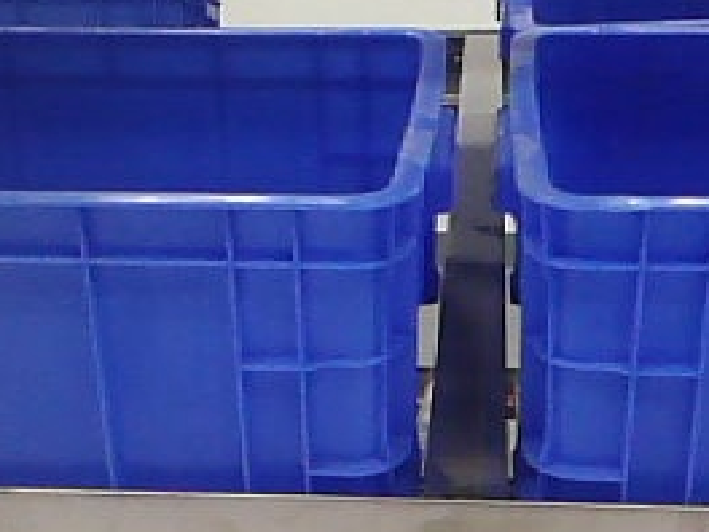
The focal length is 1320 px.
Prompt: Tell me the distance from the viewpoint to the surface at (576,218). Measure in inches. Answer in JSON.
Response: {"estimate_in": 21.3}

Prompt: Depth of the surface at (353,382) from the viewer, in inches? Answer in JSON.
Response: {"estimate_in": 23.0}

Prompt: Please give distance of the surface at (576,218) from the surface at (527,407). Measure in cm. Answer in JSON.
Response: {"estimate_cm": 10.7}

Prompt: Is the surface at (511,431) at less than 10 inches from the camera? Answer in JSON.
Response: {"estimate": false}

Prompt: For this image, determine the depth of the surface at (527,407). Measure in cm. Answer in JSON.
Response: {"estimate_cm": 60.7}

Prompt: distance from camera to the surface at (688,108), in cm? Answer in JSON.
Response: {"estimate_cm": 82.5}

